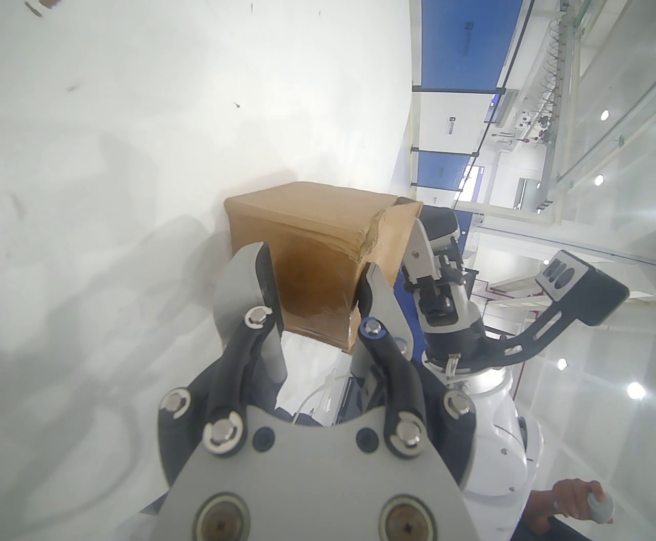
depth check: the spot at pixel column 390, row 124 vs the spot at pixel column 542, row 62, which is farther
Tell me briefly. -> It would be the spot at pixel column 542, row 62.
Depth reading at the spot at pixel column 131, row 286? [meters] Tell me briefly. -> Roughly 0.100 m from the viewpoint.
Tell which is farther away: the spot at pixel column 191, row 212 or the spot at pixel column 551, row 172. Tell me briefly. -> Farther: the spot at pixel column 551, row 172
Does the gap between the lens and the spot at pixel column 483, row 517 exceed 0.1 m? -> yes
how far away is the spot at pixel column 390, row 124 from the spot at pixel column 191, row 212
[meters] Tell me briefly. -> Around 0.419 m, point to point.
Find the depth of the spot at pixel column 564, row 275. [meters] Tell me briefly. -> 0.170 m from the camera.
